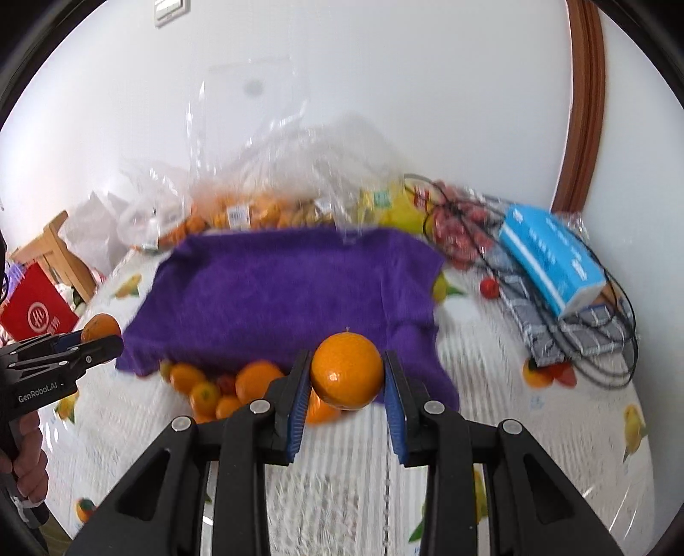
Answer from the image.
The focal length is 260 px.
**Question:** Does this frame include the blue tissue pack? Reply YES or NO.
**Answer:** YES.

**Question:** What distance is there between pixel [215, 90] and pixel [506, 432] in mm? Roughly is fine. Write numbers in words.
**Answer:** Five hundred ninety millimetres.

